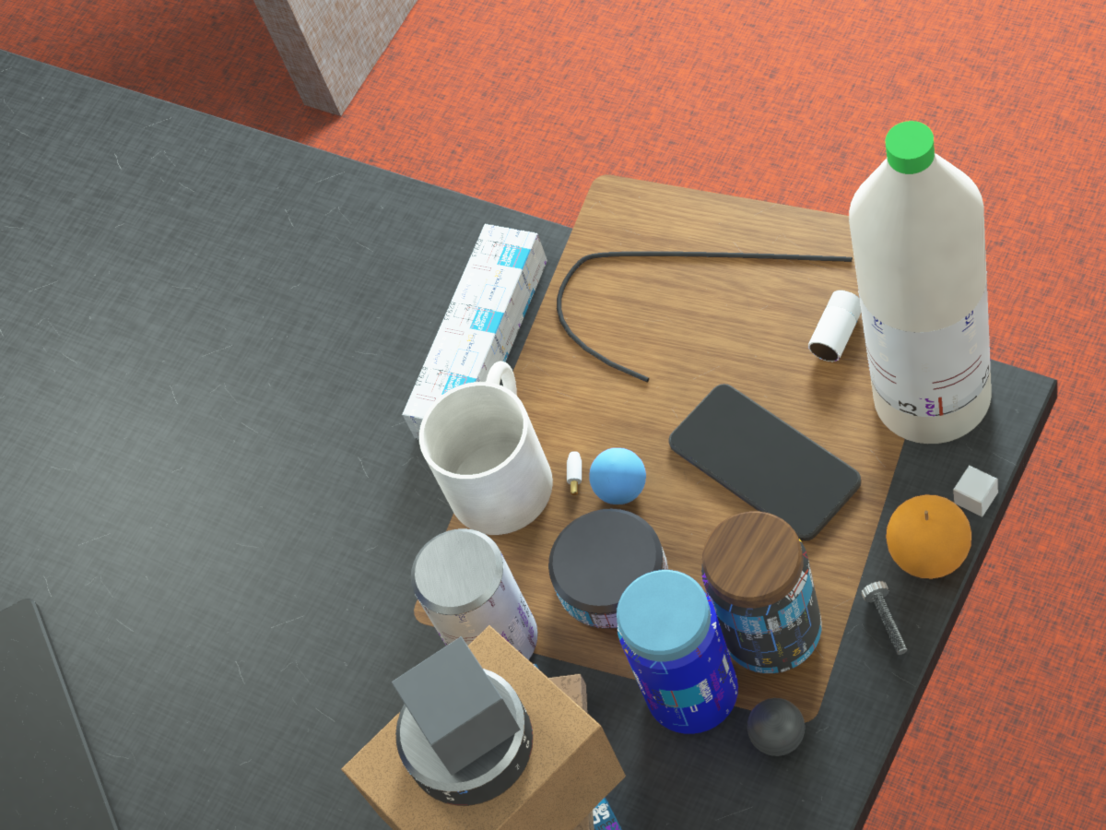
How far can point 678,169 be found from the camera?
2.60 metres

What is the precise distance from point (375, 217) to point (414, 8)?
3.851 ft

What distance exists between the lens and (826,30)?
266.2cm

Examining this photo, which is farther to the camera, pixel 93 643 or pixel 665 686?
pixel 93 643

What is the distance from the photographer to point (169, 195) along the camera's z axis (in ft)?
5.88

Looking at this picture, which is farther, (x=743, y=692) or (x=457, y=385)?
(x=457, y=385)

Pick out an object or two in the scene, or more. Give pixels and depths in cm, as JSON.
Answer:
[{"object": "jar", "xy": [761, 591], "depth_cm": 134.4}, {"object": "can", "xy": [602, 563], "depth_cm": 147.8}]

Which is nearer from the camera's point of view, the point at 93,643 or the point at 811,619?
the point at 811,619

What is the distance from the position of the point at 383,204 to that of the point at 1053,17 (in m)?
1.21

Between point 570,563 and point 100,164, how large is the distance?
638 mm

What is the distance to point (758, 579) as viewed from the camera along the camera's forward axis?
134.9 centimetres

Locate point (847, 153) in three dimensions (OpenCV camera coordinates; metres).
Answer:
(0.372, -0.330, 2.555)

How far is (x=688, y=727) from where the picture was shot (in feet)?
4.65

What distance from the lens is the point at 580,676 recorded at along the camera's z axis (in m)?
1.44

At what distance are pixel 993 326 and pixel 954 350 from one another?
100.7 centimetres

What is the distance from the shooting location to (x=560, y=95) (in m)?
2.70

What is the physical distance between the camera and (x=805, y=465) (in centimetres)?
151.5

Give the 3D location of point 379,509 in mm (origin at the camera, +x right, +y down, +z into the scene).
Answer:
(-136, 74, 1582)
